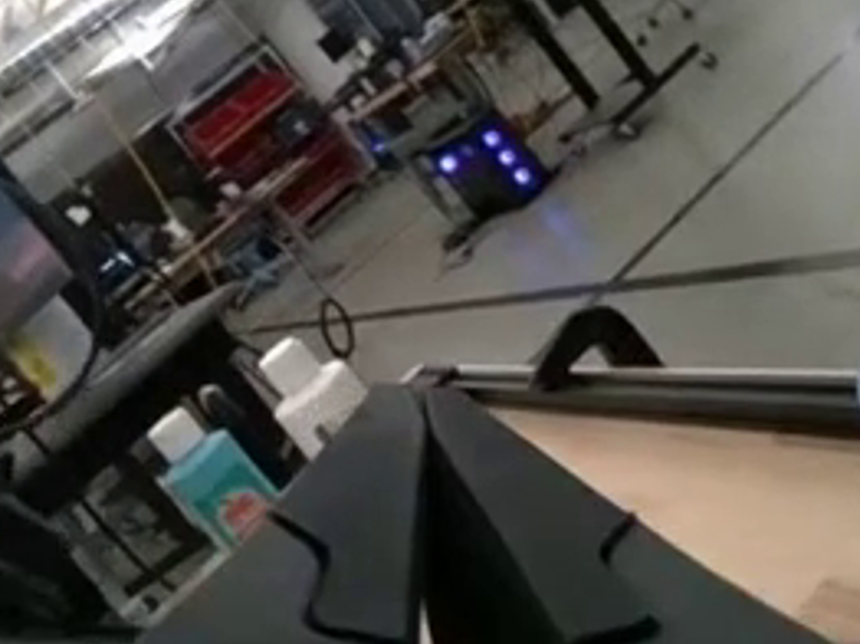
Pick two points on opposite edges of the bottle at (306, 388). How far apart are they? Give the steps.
Actual span ~ 4.7 cm
Edges: (277, 419), (337, 358)
Apparent span = sqrt((337 - 277)**2 + (419 - 358)**2) = 86 px
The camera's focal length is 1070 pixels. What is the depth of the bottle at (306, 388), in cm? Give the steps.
Distance from the camera = focal length * actual span / apparent span = 1070 * 4.7 / 86 = 58.5 cm
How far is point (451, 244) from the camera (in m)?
5.359
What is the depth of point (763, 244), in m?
2.998
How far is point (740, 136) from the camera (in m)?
3.887
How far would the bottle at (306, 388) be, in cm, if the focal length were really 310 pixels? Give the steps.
Distance from the camera = focal length * actual span / apparent span = 310 * 4.7 / 86 = 16.9 cm
